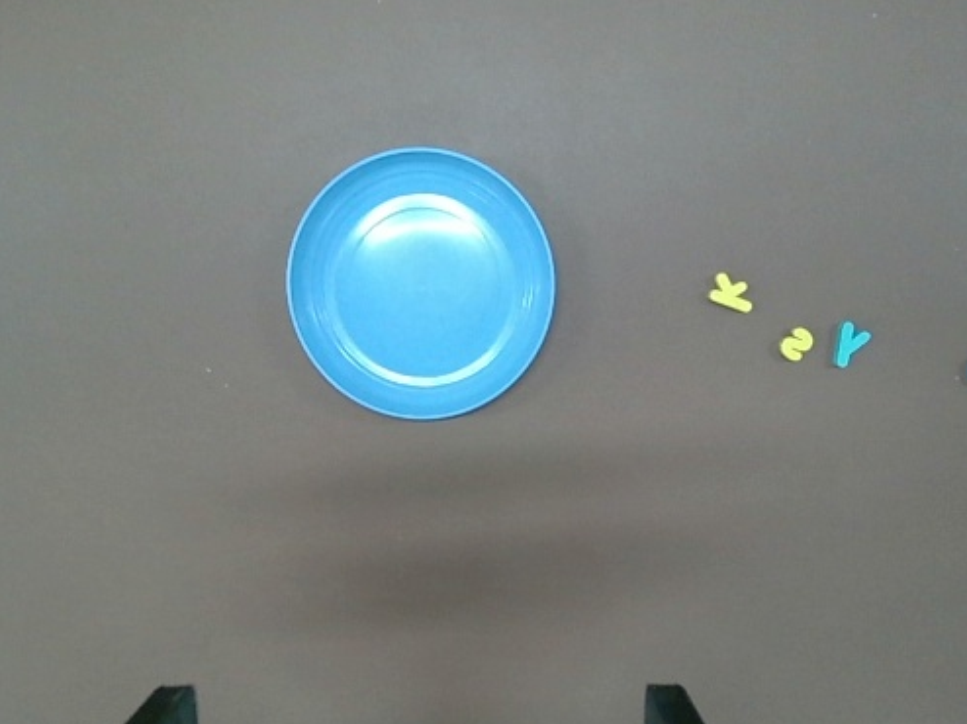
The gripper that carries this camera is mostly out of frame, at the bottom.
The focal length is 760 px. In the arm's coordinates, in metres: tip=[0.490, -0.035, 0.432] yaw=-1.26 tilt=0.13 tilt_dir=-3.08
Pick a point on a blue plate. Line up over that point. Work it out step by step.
Blue plate: pixel (419, 265)
Going straight down, the gripper lands at: (476, 377)
Error right in the image ≈ -0.041 m
Error up in the image ≈ 0.085 m
Image right, in the arm's axes = (cos(yaw), sin(yaw)) = (cos(-1.26), sin(-1.26)) = (0.306, -0.952)
Image up, in the arm's axes = (-sin(yaw), cos(yaw)) = (0.952, 0.306)
Move = error right × image right + error up × image up = -0.041 × (0.306, -0.952) + 0.085 × (0.952, 0.306) = (0.068, 0.065) m
New position = tip + move = (0.490, -0.035) + (0.068, 0.065) = (0.558, 0.030) m
Distance to move = √(0.068² + 0.065²) = 0.094 m
Already lined up (within 0.02 m)? 0.094 ≥ 0.02, so no
